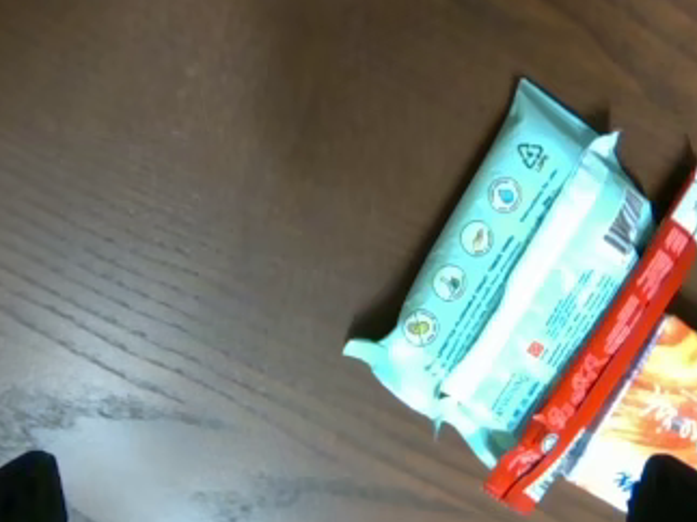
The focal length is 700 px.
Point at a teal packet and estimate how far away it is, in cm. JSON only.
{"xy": [531, 262], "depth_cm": 25.3}
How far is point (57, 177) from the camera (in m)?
0.25
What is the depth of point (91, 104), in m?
0.25
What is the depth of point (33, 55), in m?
0.25
